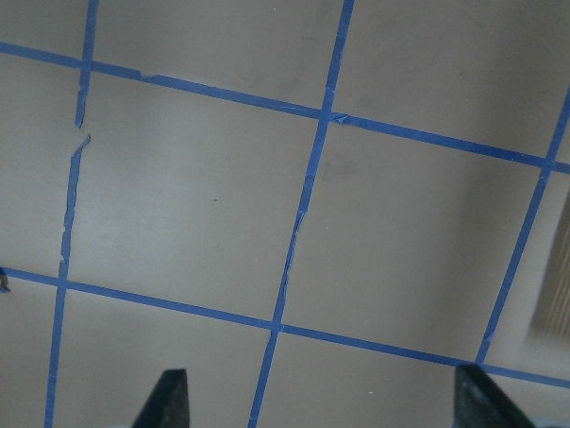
### Depth to the spot at pixel (80, 302), please. Answer in cm. Answer in JSON.
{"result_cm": 49.6}

### Find the distance between the spot at pixel (496, 234) and the camera. Answer in cm. Answer in JSON.
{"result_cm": 47.1}

### Tell me the distance from the camera to the spot at pixel (66, 39). Answer in cm. Answer in JSON.
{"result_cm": 43.6}

### What distance is the spot at pixel (150, 322) from the camera at? Answer in cm. Answer in JSON.
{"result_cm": 50.0}

### How far back from the lens is the spot at pixel (178, 86)? Answer in cm. Answer in JSON.
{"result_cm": 44.4}

### Find the depth of the spot at pixel (268, 313). Answer in cm. Answer in JSON.
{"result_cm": 49.5}

### Estimate depth: the spot at pixel (277, 115). Answer in cm. Answer in JSON.
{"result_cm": 44.8}

